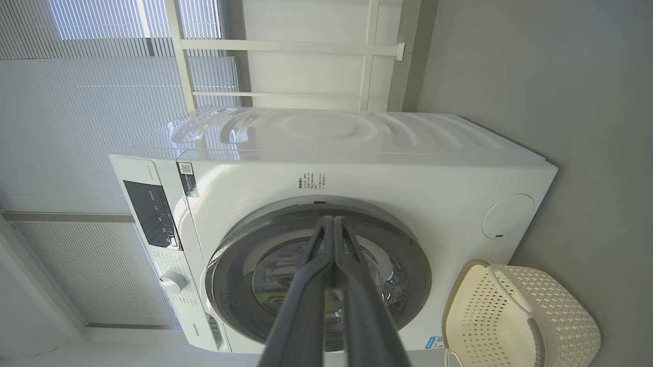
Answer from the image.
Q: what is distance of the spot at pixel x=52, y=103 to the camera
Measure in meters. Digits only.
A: 1.039
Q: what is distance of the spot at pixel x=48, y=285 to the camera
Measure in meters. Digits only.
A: 1.471
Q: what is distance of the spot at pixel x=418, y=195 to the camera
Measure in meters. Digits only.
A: 0.455
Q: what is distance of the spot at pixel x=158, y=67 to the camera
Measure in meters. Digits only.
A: 1.011
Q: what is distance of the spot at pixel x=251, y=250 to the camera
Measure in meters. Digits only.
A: 0.471
